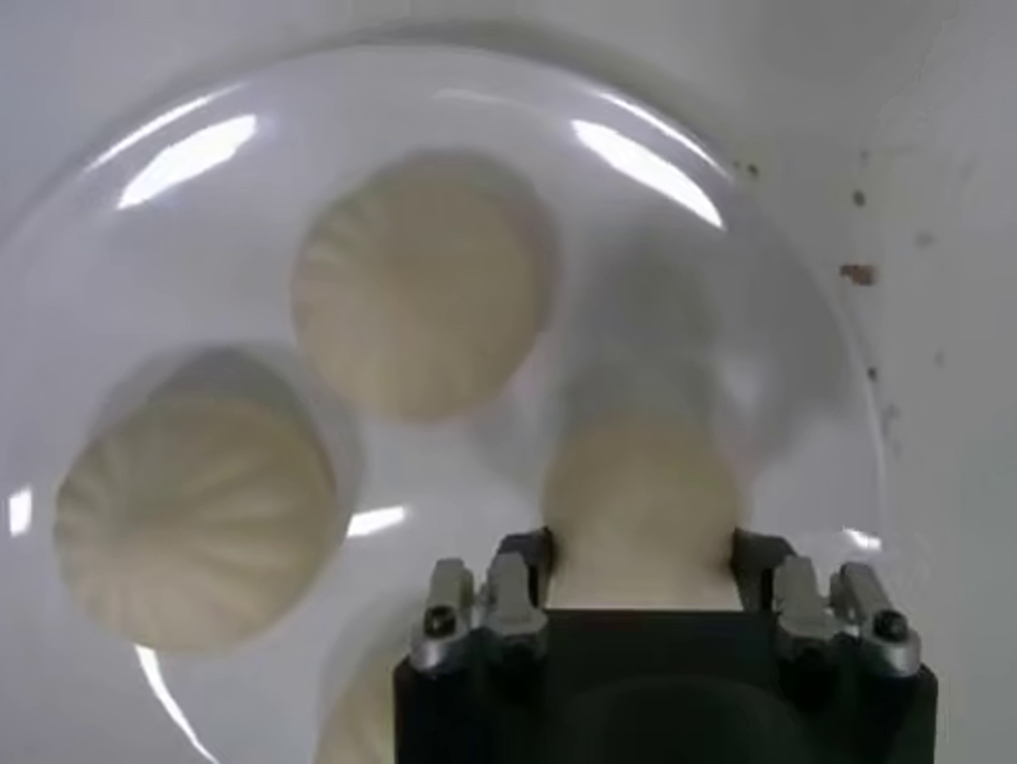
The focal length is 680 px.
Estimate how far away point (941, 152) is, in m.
0.286
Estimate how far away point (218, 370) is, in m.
0.242
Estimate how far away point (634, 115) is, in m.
0.255
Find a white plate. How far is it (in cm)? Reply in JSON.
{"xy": [138, 277], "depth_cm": 23.6}
